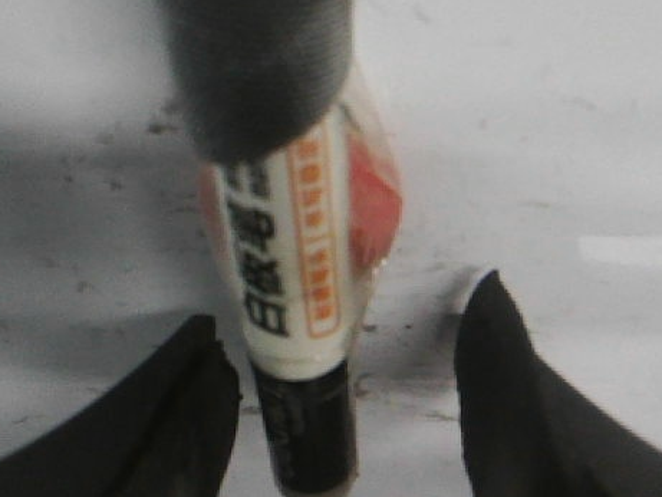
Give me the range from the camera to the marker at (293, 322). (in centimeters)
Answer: roughly 9.2 centimeters
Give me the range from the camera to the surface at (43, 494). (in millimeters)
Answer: roughly 72 millimeters
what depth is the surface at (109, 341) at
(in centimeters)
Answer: roughly 13.6 centimeters
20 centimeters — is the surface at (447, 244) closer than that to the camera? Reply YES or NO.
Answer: YES
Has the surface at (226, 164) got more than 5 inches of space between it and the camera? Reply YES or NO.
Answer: NO
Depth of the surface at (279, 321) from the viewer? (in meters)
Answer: roughly 0.092 meters
